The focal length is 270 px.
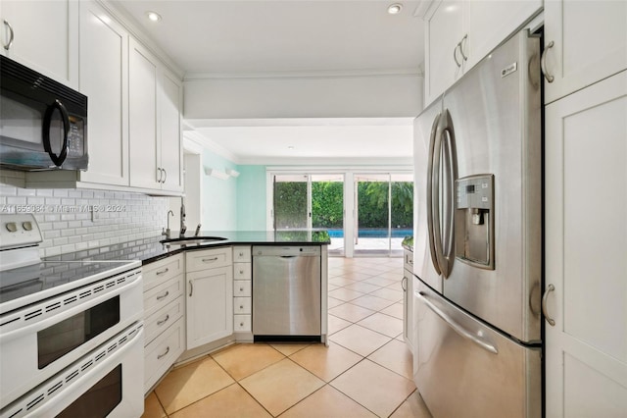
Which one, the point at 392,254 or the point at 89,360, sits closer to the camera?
the point at 89,360

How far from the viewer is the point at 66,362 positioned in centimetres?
104

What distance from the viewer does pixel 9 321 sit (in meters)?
0.84

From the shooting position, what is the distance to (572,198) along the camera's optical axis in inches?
30.8

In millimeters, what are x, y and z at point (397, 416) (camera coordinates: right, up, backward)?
(484, -1196, -1584)

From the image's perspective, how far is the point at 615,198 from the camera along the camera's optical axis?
2.22ft

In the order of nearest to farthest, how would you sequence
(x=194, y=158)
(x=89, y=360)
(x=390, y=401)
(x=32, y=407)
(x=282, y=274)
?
1. (x=32, y=407)
2. (x=89, y=360)
3. (x=390, y=401)
4. (x=282, y=274)
5. (x=194, y=158)

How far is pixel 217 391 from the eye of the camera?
1.82m

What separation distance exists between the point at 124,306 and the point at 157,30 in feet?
6.21

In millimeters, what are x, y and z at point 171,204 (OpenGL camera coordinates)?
(-1907, 59, -3697)

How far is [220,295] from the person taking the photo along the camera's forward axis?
233cm

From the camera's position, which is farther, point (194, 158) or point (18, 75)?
point (194, 158)

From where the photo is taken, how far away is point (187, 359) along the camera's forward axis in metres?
2.16

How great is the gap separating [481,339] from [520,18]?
1.18m

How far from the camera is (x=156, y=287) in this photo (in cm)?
176

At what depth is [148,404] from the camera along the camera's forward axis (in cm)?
169

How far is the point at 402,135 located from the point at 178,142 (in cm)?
350

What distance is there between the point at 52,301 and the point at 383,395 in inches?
71.3

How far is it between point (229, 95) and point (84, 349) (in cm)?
225

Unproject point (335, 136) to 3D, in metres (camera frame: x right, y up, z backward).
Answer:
(0.38, 1.23, -4.70)

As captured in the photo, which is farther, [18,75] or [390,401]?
[390,401]

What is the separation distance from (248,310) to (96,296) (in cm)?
140

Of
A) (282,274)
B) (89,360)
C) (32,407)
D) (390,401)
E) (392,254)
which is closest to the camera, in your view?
(32,407)
